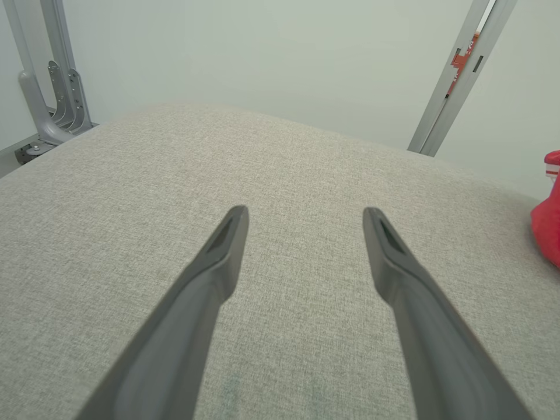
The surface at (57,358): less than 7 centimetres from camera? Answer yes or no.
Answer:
no
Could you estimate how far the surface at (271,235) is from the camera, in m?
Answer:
0.239 metres from the camera.
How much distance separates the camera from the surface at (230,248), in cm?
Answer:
8.5 centimetres, roughly.
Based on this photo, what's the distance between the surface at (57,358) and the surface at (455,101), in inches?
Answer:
Best guess: 31.2 inches.
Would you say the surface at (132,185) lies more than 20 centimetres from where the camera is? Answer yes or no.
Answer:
yes
